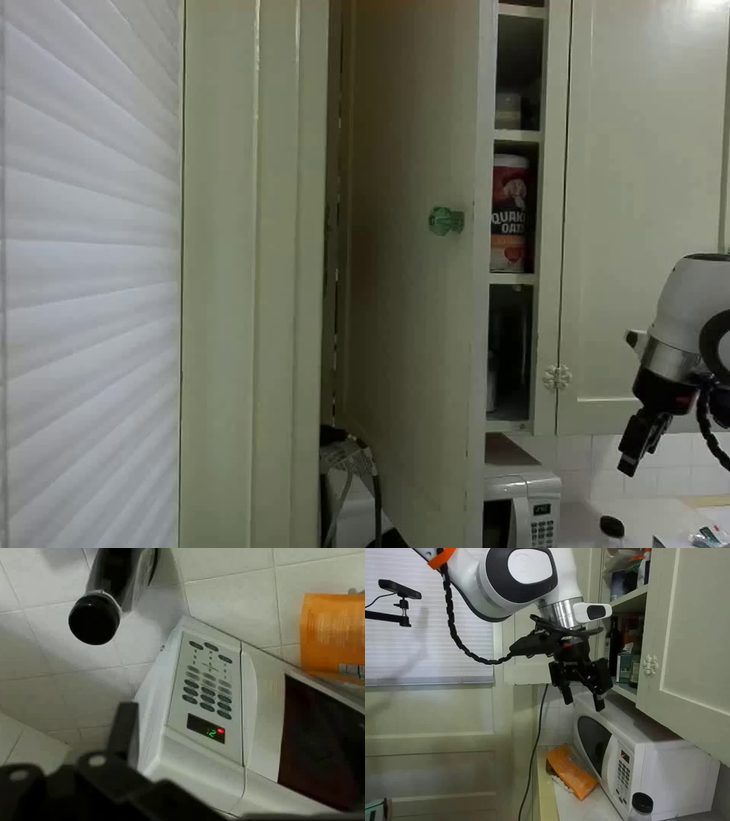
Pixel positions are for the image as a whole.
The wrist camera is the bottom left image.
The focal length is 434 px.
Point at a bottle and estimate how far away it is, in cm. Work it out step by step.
Position in the image: (124, 561)
Endpoints: (91, 570), (139, 590)
Size in pixels = √((139 − 91)² + (590 − 570)²) = 52 px
Real size ≈ 5.0 cm
Depth = focal length × real size ÷ size in pixels = 434 × 5.0 ÷ 52 = 41.7 cm
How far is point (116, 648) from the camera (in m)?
0.597
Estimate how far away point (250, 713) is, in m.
0.419
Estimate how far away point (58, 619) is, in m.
0.579
